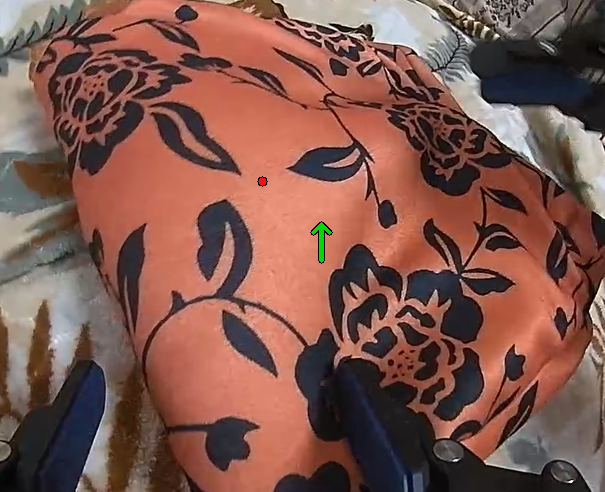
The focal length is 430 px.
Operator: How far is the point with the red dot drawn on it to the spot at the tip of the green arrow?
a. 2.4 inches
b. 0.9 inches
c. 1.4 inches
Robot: b
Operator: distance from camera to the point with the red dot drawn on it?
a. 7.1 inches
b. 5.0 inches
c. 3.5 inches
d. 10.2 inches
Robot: b
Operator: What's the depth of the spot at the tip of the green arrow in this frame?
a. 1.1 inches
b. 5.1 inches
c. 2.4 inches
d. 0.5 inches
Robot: b
